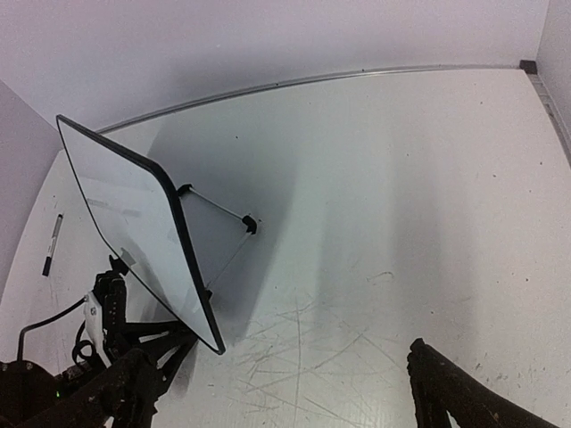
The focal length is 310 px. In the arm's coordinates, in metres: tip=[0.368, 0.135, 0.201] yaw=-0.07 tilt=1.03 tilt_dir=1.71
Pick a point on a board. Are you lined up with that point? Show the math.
Board: pixel (143, 223)
Spot straight below the gripper: (353, 371)
Gap right in the picture ≈ -0.137 m
Gap up in the picture ≈ 0.109 m
Picture right, in the arm's axes = (cos(yaw), sin(yaw)) = (cos(-0.07), sin(-0.07)) = (0.998, -0.070)
Picture up, in the arm's axes = (-sin(yaw), cos(yaw)) = (0.070, 0.998)
Move = gap right × picture right + gap up × picture up = -0.137 × (0.998, -0.070) + 0.109 × (0.070, 0.998) = (-0.129, 0.118) m
New position = tip + move = (0.368, 0.135) + (-0.129, 0.118) = (0.239, 0.253) m
Length of the move = √((-0.129)² + 0.118²) = 0.175 m
Lined up (within 0.02 m)? 0.175 ≥ 0.02, so no
